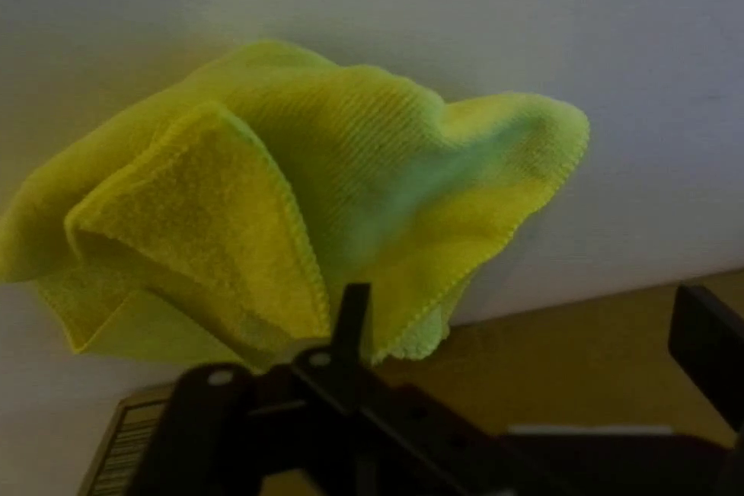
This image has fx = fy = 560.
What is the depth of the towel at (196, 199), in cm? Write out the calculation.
Physical size ≈ 19.5 cm
Endpoints: (24, 182), (514, 231)
Apparent size = √((514 − 24)² + (231 − 182)²) = 492 px
Depth = focal length × physical size ÷ apparent size = 560 × 19.5 ÷ 492 = 22.2 cm
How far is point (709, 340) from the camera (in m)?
0.14
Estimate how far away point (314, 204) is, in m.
0.21
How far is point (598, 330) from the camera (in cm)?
27.1
